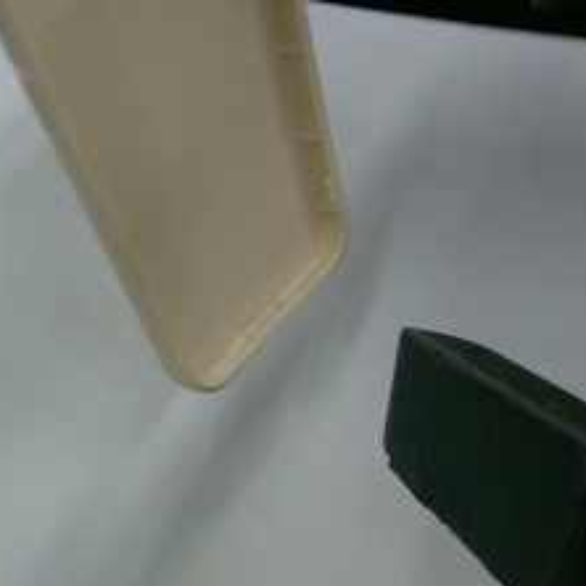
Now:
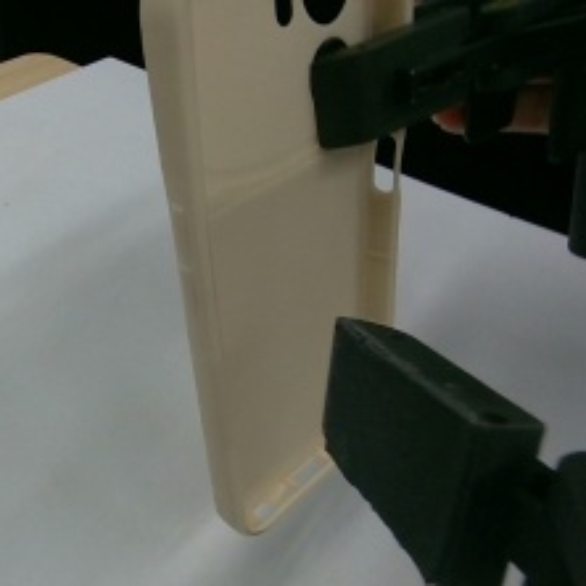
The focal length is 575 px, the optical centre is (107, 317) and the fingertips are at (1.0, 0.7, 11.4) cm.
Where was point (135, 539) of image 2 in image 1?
[101, 429]
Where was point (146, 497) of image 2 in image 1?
[106, 386]
